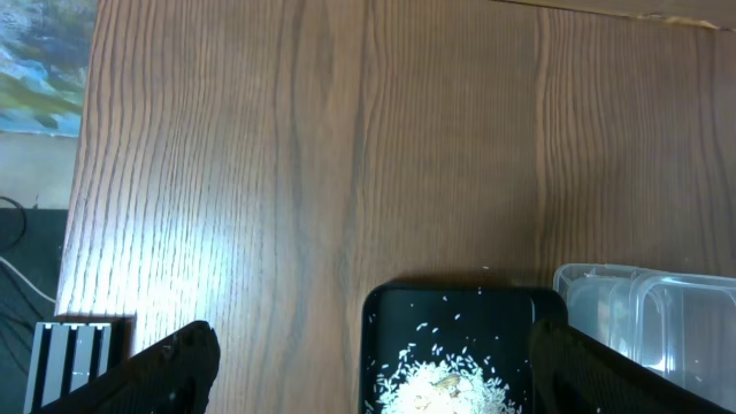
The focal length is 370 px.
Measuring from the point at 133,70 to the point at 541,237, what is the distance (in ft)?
1.45

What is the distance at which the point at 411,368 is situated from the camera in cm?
35.3

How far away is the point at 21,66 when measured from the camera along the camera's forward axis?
582mm

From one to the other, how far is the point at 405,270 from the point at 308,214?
109 millimetres

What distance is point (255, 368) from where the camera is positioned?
1.119 feet

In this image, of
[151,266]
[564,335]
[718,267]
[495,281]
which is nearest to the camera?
[564,335]

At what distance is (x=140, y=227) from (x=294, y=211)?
0.467 feet

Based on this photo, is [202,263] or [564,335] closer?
[564,335]

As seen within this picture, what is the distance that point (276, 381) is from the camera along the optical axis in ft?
1.12

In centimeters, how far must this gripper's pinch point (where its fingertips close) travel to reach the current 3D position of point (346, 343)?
27.5

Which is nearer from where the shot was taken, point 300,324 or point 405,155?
point 300,324

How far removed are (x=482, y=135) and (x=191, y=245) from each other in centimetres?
31.0

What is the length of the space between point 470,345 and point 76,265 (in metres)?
0.37

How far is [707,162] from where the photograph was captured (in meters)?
0.42

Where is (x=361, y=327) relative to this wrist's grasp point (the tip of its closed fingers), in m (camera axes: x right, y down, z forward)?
(-0.007, 0.077, 0.250)

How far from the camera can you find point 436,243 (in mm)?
374

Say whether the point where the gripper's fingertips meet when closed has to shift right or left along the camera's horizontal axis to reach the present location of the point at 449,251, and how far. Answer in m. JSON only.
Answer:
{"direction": "right", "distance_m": 0.079}

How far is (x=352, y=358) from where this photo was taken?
13.84 inches

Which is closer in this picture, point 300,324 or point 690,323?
point 300,324

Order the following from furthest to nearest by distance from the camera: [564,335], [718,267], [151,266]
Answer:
[718,267] > [151,266] > [564,335]

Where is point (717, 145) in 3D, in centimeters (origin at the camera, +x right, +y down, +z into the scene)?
(39.7, -7.2, 42.4)

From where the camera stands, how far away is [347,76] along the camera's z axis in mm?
384

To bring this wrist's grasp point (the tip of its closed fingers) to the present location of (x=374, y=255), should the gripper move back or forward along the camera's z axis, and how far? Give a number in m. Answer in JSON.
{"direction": "forward", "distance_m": 0.270}

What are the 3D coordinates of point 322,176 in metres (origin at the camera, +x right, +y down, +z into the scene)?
(-0.048, -0.031, 0.369)

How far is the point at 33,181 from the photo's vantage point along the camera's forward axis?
101.5 centimetres

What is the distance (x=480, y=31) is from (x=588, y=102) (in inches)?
5.66

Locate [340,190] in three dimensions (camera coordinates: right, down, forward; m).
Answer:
(-0.029, -0.017, 0.369)
